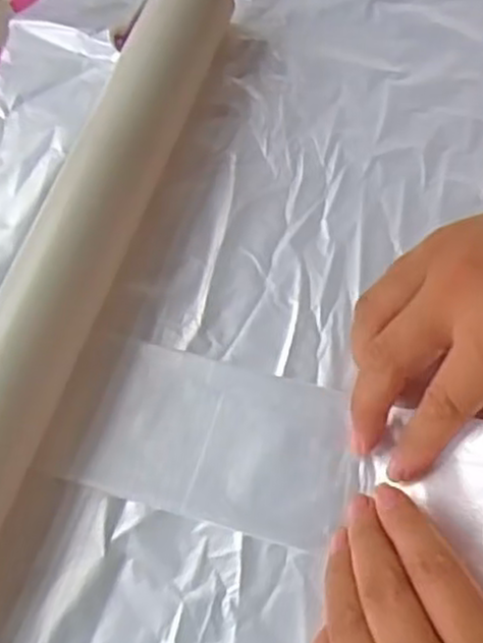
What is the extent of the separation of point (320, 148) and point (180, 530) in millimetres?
179

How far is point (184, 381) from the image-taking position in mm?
326

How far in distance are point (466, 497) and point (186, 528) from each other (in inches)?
4.27

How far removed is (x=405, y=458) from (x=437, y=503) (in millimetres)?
20

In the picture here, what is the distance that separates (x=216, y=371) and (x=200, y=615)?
0.303ft

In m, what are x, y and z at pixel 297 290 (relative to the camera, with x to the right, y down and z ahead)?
(0.025, -0.015, 0.332)

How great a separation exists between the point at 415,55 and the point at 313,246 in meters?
0.114

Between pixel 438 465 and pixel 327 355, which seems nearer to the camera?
pixel 438 465

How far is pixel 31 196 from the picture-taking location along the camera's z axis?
1.183ft

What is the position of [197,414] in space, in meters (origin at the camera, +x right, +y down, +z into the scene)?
(-0.017, 0.037, 0.321)

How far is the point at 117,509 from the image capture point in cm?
31.4

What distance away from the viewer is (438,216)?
33.1 cm

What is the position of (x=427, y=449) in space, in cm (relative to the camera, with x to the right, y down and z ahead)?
(6.9, 4.6, 28.0)

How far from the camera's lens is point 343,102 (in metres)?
0.358

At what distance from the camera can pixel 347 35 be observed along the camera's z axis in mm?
367

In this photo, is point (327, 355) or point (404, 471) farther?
point (327, 355)

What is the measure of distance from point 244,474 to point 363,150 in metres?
0.156

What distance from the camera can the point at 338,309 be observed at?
327mm

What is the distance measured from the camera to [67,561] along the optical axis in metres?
0.311

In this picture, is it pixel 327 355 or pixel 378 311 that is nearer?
pixel 378 311

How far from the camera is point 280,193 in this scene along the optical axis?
1.141 feet
